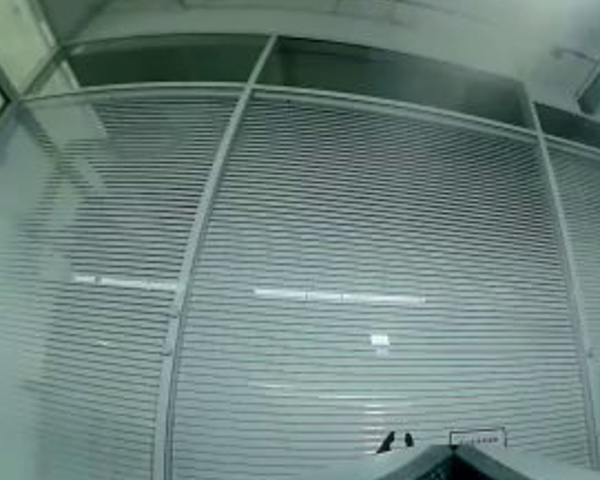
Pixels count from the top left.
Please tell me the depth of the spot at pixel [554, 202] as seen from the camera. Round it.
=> 42 inches
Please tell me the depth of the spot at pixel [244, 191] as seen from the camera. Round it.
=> 48 inches
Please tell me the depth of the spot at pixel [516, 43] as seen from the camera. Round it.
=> 66 inches
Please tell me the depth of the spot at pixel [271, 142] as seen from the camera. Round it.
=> 52 inches
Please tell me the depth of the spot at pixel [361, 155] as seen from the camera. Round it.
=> 49 inches
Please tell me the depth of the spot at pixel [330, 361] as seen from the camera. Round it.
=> 36 inches
